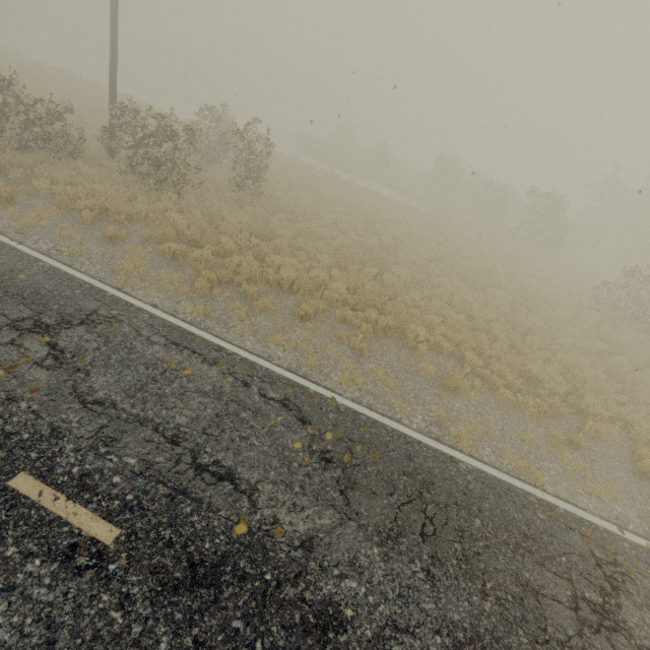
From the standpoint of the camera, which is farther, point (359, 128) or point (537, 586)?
point (359, 128)

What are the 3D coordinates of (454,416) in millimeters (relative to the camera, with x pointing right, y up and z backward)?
(2881, -2045, -7230)

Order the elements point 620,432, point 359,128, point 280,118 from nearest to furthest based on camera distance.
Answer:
point 620,432
point 280,118
point 359,128

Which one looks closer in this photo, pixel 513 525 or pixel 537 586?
pixel 537 586

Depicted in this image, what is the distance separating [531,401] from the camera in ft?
25.9

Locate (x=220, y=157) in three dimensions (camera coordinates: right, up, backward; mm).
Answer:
(-5706, 9157, -17812)

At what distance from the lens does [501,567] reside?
468 centimetres

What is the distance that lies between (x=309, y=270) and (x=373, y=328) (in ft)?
11.5

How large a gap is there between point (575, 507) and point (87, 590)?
7.55m

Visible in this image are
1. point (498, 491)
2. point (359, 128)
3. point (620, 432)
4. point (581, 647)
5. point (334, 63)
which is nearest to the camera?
point (581, 647)

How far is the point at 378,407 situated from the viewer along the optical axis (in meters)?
6.78

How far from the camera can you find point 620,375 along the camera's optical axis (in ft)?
34.2

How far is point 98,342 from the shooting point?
597 centimetres

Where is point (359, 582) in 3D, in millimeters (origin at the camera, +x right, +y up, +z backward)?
(424, -3209, -4051)

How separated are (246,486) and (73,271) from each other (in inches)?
257

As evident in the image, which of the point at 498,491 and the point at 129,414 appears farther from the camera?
the point at 498,491

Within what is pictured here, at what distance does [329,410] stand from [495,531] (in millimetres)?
3236

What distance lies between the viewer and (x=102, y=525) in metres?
3.82

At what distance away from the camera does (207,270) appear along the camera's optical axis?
8.45m
